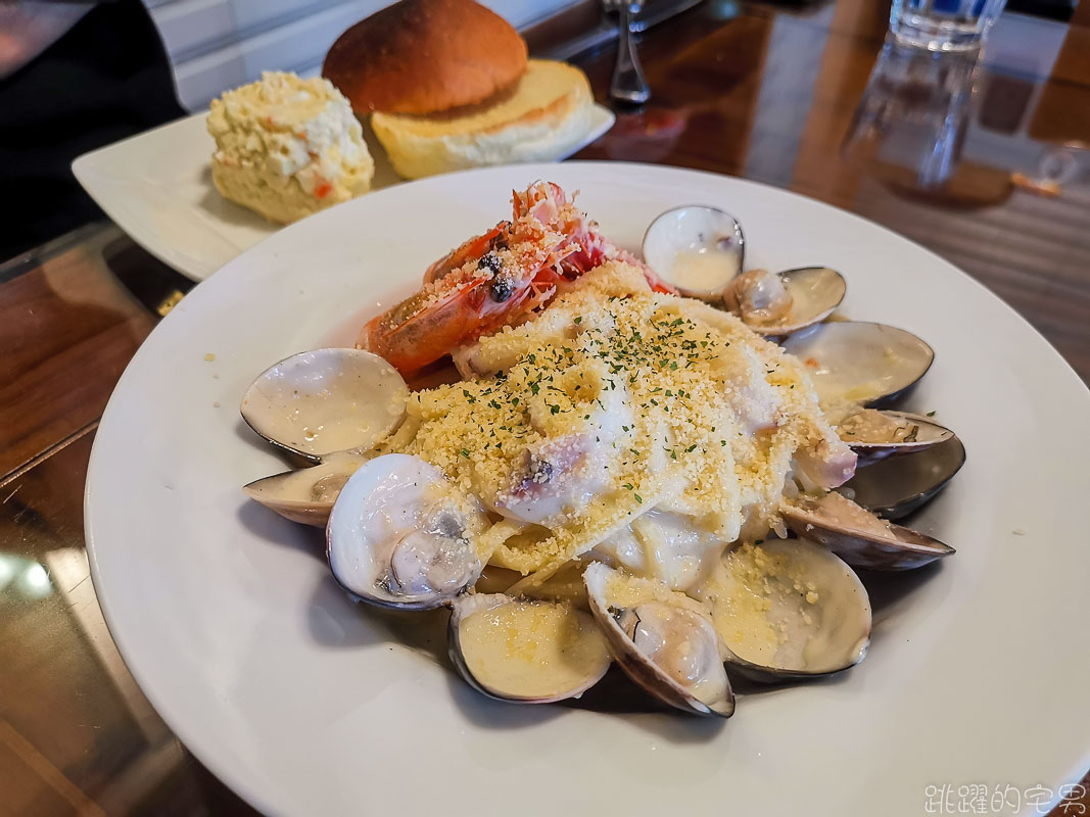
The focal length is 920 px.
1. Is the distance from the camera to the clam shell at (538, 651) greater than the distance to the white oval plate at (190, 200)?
No
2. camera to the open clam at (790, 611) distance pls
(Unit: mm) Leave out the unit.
230
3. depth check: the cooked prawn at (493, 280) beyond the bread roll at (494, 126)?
No
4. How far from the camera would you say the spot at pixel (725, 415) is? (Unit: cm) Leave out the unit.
24.6
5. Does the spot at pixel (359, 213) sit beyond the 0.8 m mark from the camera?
No
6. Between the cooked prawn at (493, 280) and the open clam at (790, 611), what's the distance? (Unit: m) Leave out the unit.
0.122
